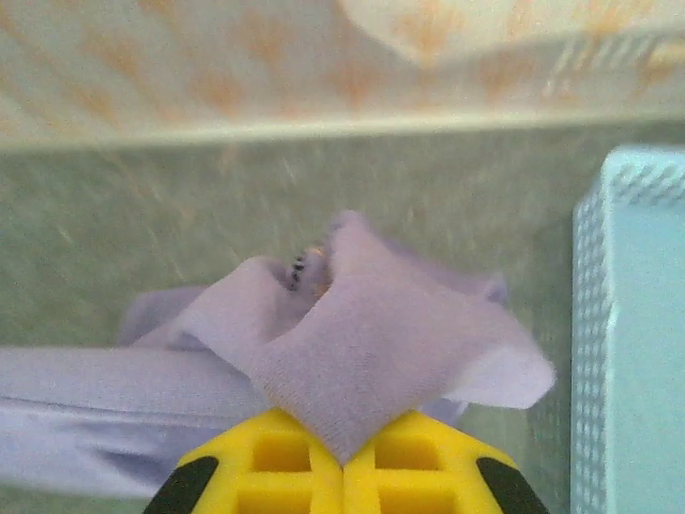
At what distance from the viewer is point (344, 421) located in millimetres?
73

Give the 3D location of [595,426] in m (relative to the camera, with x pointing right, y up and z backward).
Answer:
(0.175, -0.122, -0.291)

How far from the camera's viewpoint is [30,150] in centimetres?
48.0

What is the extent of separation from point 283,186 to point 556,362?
30.1cm

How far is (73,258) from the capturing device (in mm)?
436

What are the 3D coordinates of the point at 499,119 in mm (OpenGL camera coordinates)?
(157, 138, -428)

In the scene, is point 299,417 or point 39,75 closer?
point 299,417

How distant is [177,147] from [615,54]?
1.441 ft

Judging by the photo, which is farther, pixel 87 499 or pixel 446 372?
pixel 87 499

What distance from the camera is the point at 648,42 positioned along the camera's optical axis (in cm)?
35.6

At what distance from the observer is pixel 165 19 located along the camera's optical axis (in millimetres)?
343

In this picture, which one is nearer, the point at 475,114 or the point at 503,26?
the point at 503,26

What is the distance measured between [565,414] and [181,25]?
45.6 centimetres

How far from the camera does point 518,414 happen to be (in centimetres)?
34.8

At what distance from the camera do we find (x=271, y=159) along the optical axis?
0.439 metres

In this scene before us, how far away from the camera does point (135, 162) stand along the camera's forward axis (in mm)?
458

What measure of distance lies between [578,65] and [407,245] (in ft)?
0.753

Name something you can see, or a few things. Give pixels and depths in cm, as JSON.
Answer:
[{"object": "basket", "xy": [632, 332], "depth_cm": 35.1}, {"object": "T-shirt", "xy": [369, 343], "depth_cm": 8.2}]
